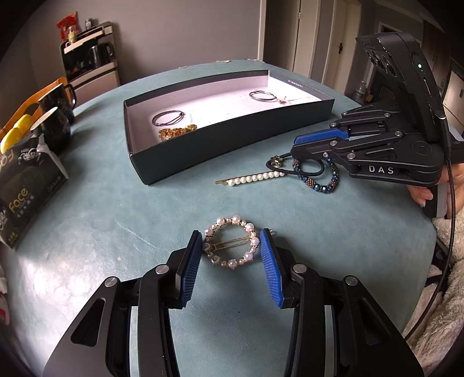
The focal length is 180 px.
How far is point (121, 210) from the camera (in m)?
0.144
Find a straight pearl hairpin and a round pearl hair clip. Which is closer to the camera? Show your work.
Straight pearl hairpin: at (268, 174), depth ≈ 16.7 cm
Round pearl hair clip: at (210, 248), depth ≈ 12.2 cm
Compare the depths: 12.2 < 16.7
Answer: round pearl hair clip
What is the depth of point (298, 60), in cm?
184.0
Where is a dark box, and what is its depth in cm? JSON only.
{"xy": [231, 121], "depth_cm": 16.0}
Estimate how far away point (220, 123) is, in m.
0.156
